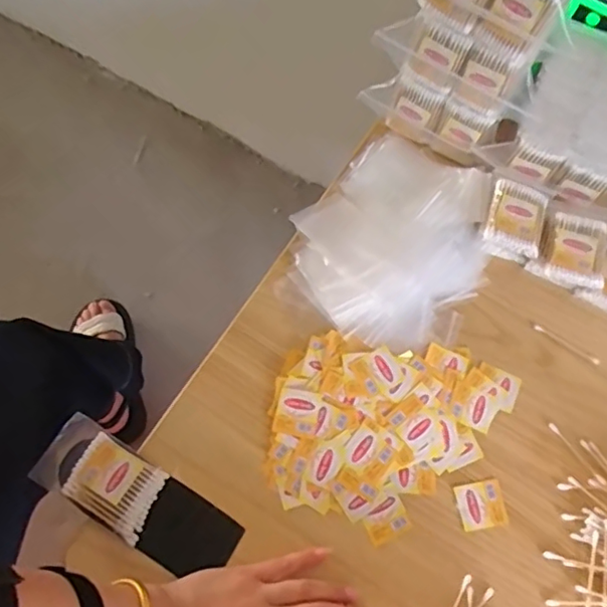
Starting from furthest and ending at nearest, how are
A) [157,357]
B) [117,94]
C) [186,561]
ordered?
[117,94]
[157,357]
[186,561]

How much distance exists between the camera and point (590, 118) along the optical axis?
60.7 centimetres

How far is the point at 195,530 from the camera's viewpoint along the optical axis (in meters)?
0.50

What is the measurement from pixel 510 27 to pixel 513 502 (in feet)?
1.38

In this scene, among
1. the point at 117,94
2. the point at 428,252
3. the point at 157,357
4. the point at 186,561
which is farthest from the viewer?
the point at 117,94

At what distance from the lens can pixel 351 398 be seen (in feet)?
1.76

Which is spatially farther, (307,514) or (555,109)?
(555,109)

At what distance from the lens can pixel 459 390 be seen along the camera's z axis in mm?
553

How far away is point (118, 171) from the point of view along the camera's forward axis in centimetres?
115.7

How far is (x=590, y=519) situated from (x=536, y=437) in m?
0.08

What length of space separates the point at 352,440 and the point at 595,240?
1.028ft

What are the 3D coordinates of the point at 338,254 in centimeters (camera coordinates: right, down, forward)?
(3.5, -4.9, 58.4)

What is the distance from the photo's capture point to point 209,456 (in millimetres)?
523

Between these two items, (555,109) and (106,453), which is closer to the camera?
(106,453)

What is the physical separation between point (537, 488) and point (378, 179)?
34.0cm

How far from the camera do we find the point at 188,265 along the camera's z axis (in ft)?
3.79

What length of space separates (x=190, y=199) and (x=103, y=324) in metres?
0.32

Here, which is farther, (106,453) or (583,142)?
(583,142)

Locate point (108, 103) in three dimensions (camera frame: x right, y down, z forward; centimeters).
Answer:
(-41.2, -42.2, 121.8)

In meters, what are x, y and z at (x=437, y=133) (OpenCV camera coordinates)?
(0.149, -0.189, 0.643)

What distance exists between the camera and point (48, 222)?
1.10 metres

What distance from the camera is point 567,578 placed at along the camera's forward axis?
1.620 feet

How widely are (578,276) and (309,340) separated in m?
0.27
